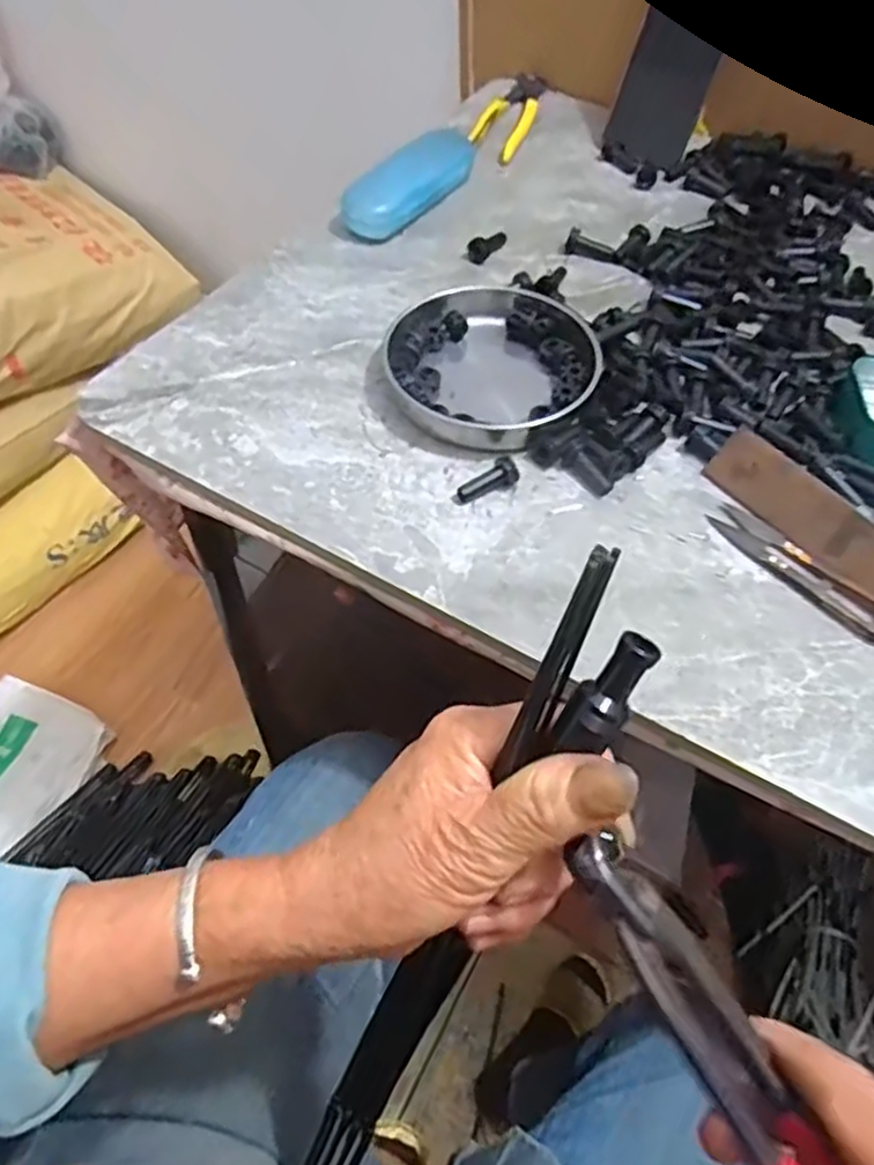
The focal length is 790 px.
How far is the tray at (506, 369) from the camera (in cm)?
52.2
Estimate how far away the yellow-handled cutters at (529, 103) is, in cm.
75.6
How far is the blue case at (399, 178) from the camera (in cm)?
65.5
